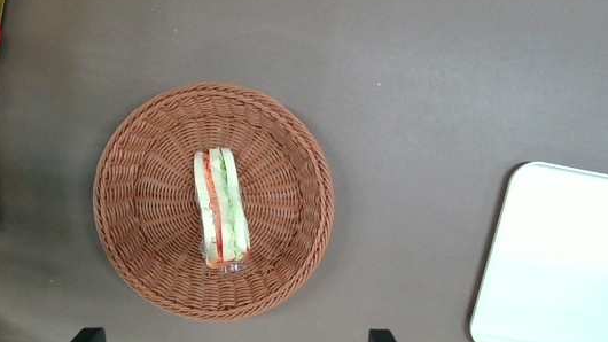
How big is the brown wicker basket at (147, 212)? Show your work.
Actual size ≈ 29.1 cm
Edge pixels: (93, 201), (333, 201)
Apparent size = 333 − 93 = 240 px
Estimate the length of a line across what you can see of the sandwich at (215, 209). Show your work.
Actual size ≈ 4.7 cm
Edge pixels: (201, 211), (242, 207)
Apparent size = √((242 − 201)² + (211 − 207)²) = 41 px
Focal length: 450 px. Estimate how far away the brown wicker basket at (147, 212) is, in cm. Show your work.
Depth = focal length × actual size ÷ apparent size = 450 × 29.1 ÷ 240 = 54.6 cm
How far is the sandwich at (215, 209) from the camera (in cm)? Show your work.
Depth = focal length × actual size ÷ apparent size = 450 × 4.7 ÷ 41 = 51.6 cm
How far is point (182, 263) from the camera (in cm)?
59.3
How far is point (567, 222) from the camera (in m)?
0.589
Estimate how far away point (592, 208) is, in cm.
58.7
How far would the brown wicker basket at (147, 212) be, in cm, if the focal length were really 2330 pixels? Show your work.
Depth = focal length × actual size ÷ apparent size = 2330 × 29.1 ÷ 240 = 282.5 cm
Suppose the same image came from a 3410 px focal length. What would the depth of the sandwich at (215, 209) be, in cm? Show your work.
Depth = focal length × actual size ÷ apparent size = 3410 × 4.7 ÷ 41 = 390.9 cm
